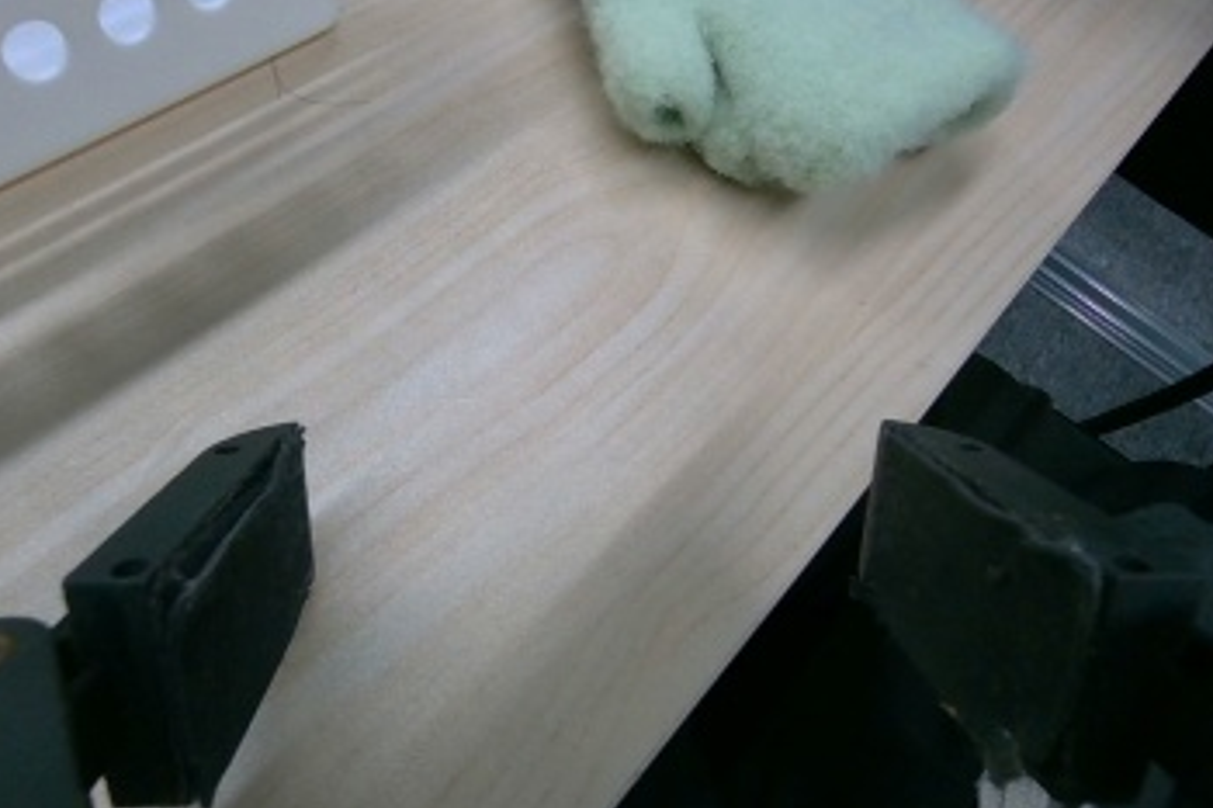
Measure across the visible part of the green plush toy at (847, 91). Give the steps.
True size ~ 7.9 cm
Edge pixels: (608, 91), (1010, 91)
Size in pixels = 1010 - 608 = 402 px
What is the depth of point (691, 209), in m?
0.148
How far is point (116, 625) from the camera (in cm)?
5.9
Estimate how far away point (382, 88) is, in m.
0.149
